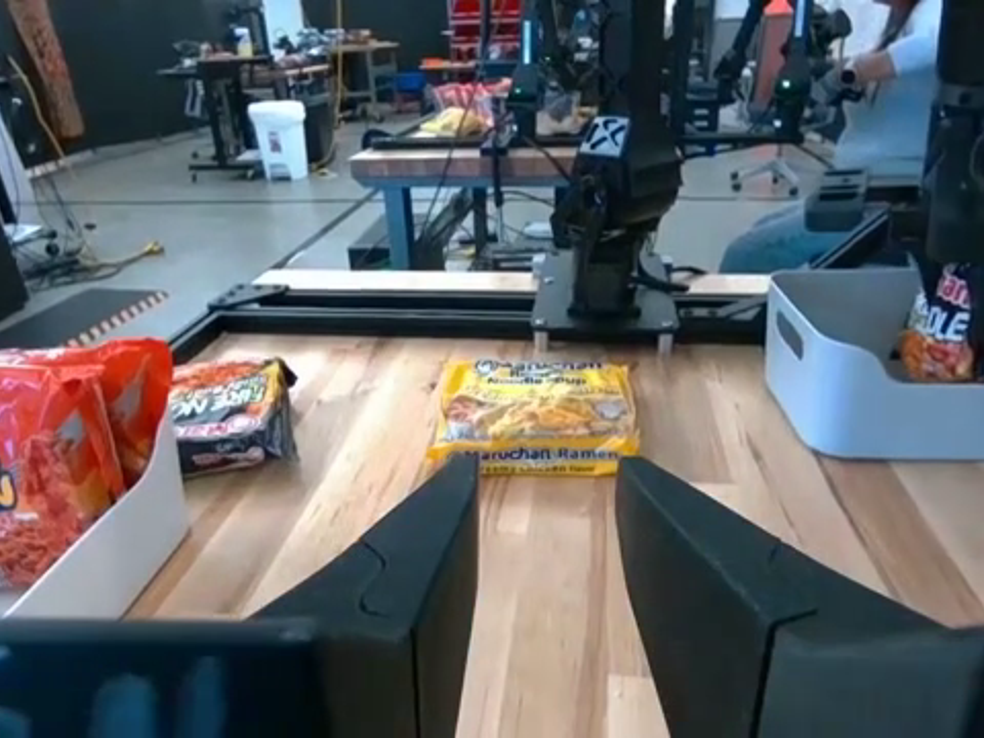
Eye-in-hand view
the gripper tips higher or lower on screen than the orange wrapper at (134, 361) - lower
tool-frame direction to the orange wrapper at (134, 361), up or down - down
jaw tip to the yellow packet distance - 31.4 cm
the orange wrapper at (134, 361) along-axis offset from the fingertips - 21.0 cm
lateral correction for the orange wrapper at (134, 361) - left 18.9 cm
